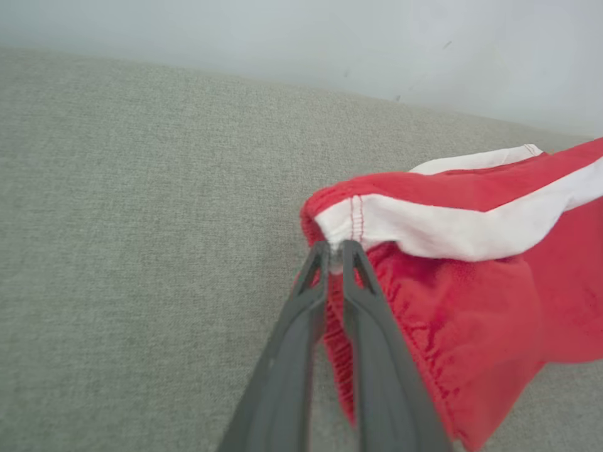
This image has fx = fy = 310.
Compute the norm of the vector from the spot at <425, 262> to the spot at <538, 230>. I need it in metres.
0.076 m
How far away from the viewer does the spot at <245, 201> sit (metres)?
0.174 m
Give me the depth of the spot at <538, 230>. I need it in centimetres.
14.8 cm
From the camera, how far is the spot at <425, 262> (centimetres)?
12.5 cm
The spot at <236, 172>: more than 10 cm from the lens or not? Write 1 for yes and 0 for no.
1
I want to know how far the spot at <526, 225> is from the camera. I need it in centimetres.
14.6 cm
